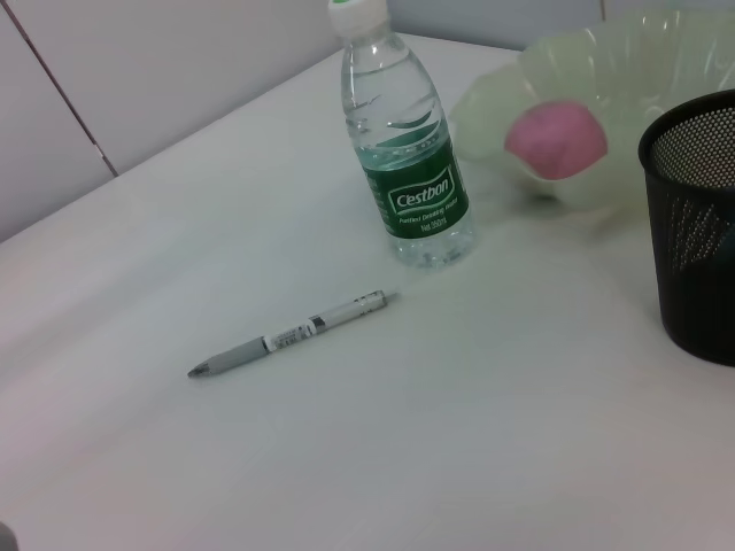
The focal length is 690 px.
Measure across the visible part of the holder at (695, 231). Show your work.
True size ≈ 12.1 cm
Opposite edges: (686, 102), (686, 351)
Apparent size = 351 − 102 = 249 px
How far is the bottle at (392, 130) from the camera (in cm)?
42.2
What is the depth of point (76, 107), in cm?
76.7
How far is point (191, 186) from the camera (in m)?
0.716
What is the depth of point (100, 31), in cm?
75.1
